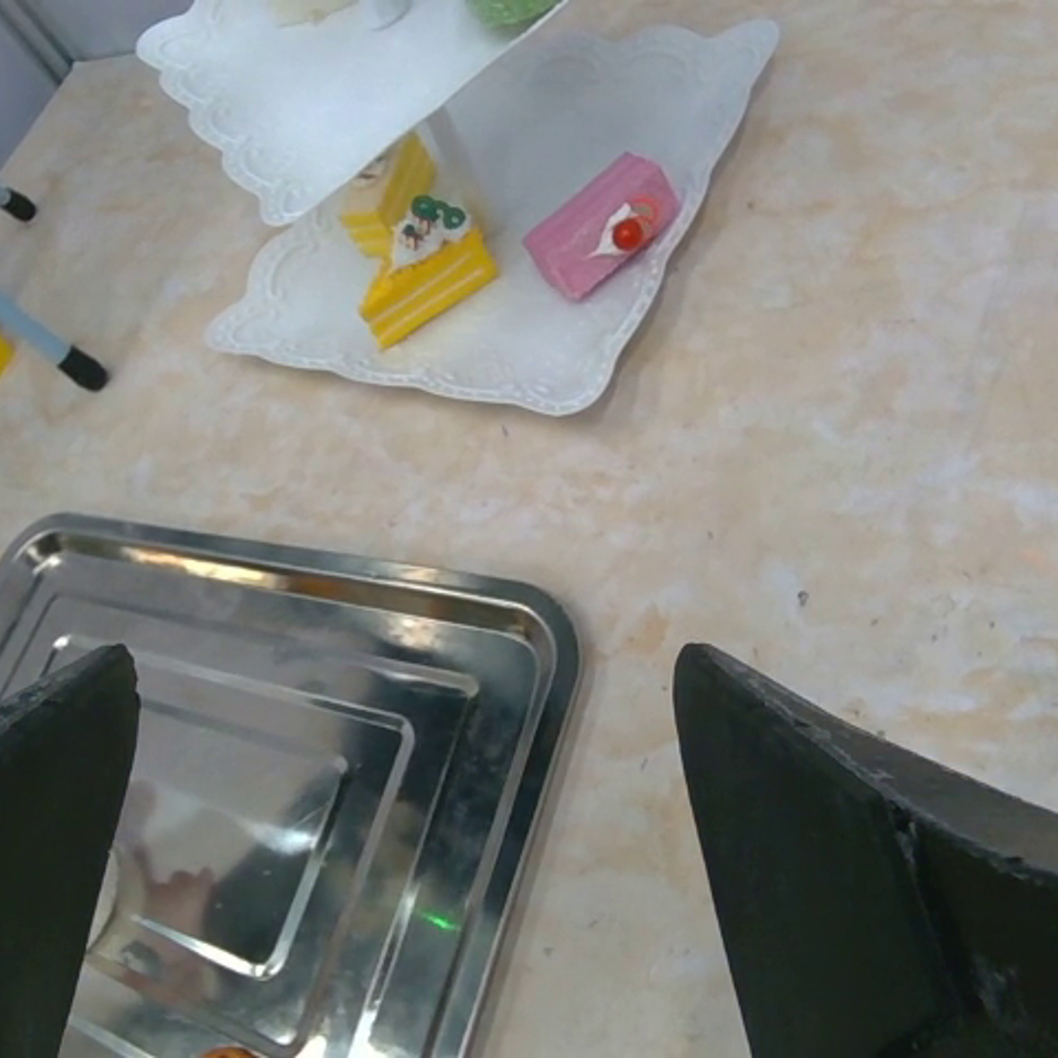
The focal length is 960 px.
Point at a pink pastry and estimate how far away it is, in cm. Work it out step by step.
Location: (607, 221)
Opposite edges: (545, 274), (665, 174)
Apparent span = √((665 − 545)² + (274 − 174)²) = 156 px
True span ≈ 6.9 cm
Distance = focal length × true span ÷ apparent span = 960 × 6.9 ÷ 156 = 42.5 cm
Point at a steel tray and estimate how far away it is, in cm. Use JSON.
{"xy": [355, 682], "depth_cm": 40.8}
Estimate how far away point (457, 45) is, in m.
0.364
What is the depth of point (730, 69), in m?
0.475
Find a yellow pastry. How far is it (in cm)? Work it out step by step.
Location: (439, 265)
Opposite edges: (364, 297), (475, 225)
Apparent span = √((475 − 364)² + (297 − 225)²) = 132 px
True span ≈ 6.5 cm
Distance = focal length × true span ÷ apparent span = 960 × 6.5 ÷ 132 = 47.3 cm
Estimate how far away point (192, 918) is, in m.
0.385
